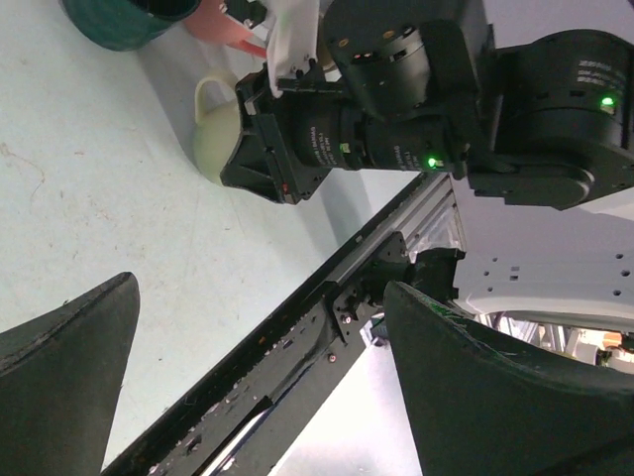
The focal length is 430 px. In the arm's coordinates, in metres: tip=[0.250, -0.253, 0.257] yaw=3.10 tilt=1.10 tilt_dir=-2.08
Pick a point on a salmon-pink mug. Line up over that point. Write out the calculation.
Salmon-pink mug: pixel (213, 27)
Spot straight below the gripper: (51, 273)
Error right in the picture ≈ 0.128 m
Error up in the picture ≈ 0.227 m
Picture right, in the arm's axes = (cos(yaw), sin(yaw)) = (cos(3.10), sin(3.10)) = (-0.999, 0.042)
Picture up, in the arm's axes = (-sin(yaw), cos(yaw)) = (-0.042, -0.999)
Move = error right * picture right + error up * picture up = 0.128 * (-0.999, 0.042) + 0.227 * (-0.042, -0.999) = (-0.137, -0.221) m
Goal = tip + move = (0.250, -0.253) + (-0.137, -0.221) = (0.113, -0.474) m
Distance to move = sqrt((-0.137)^2 + (-0.221)^2) = 0.260 m
Lined up before the move (within 0.02 m)? 0.260 >= 0.02, so no
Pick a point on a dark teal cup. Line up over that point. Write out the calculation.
Dark teal cup: pixel (120, 24)
Spot straight below the gripper: (51, 273)
Error right in the picture ≈ 0.031 m
Error up in the picture ≈ 0.188 m
Picture right, in the arm's axes = (cos(yaw), sin(yaw)) = (cos(3.10), sin(3.10)) = (-0.999, 0.042)
Picture up, in the arm's axes = (-sin(yaw), cos(yaw)) = (-0.042, -0.999)
Move = error right * picture right + error up * picture up = 0.031 * (-0.999, 0.042) + 0.188 * (-0.042, -0.999) = (-0.039, -0.187) m
Goal = tip + move = (0.250, -0.253) + (-0.039, -0.187) = (0.211, -0.440) m
Distance to move = sqrt((-0.039)^2 + (-0.187)^2) = 0.191 m
Lined up before the move (within 0.02 m)? 0.191 >= 0.02, so no
